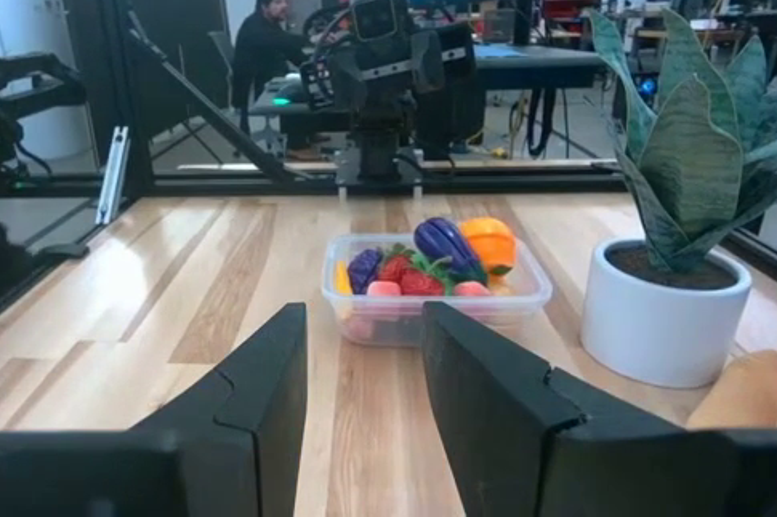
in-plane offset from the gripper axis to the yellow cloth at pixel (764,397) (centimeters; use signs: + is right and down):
26.5, 15.2
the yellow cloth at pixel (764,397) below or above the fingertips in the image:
below
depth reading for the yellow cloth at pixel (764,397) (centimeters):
31.7
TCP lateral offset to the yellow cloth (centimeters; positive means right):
26.5
